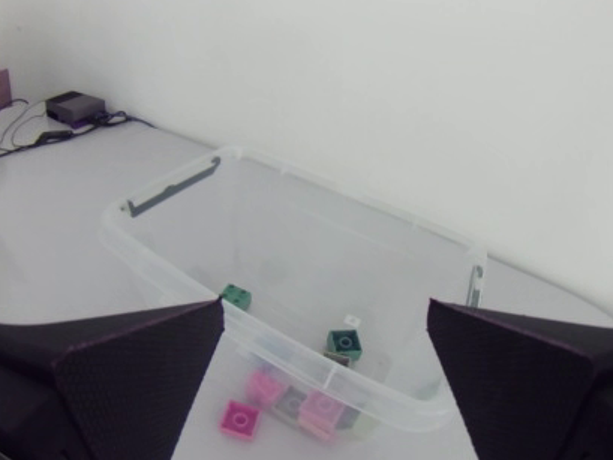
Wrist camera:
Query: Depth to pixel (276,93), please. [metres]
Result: 0.604
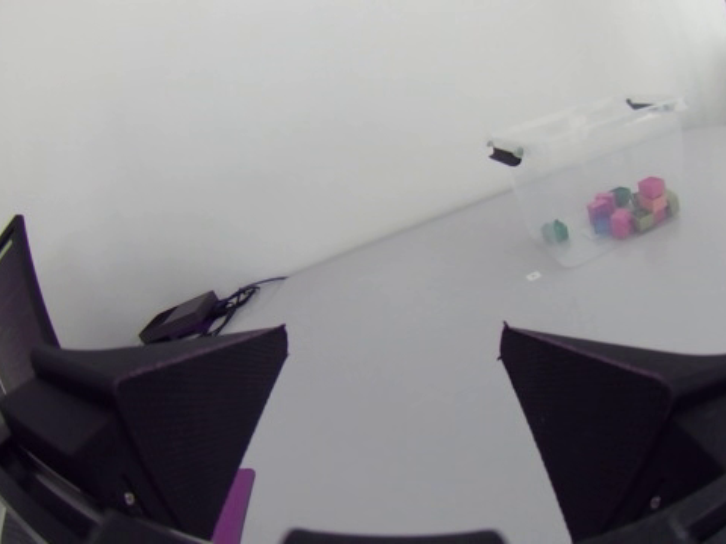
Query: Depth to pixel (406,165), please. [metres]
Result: 0.724
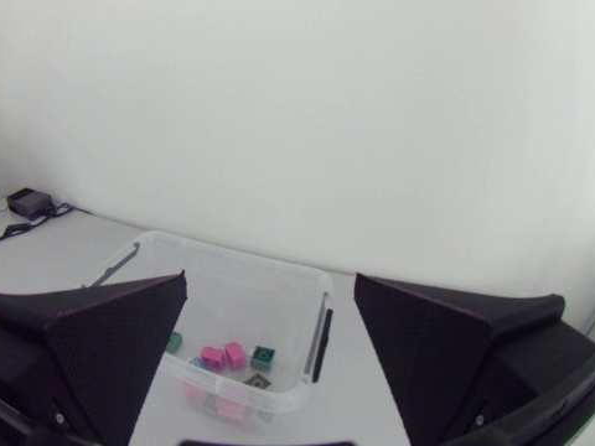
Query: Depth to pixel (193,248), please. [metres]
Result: 0.367
